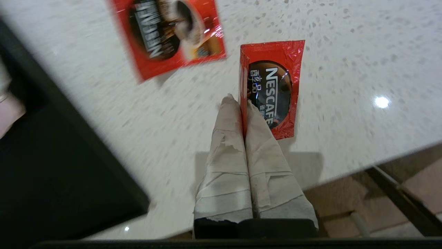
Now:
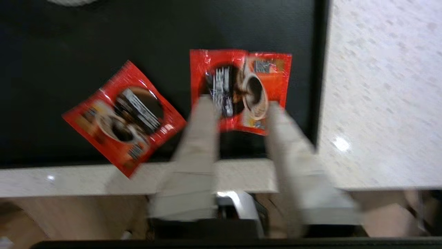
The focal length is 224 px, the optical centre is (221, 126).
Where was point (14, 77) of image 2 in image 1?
out of view
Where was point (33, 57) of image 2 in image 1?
out of view
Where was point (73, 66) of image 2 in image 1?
out of view
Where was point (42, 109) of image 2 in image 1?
out of view
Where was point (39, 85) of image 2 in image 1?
out of view
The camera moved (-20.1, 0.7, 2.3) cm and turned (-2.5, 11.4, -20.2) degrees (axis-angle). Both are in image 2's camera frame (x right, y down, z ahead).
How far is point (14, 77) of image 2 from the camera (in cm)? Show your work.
Match in image 1: out of view, so can't triangulate
Depth by eye ≈ 18.1 cm
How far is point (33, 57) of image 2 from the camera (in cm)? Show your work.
Match in image 1: out of view, so can't triangulate
Depth by eye ≈ 17.4 cm
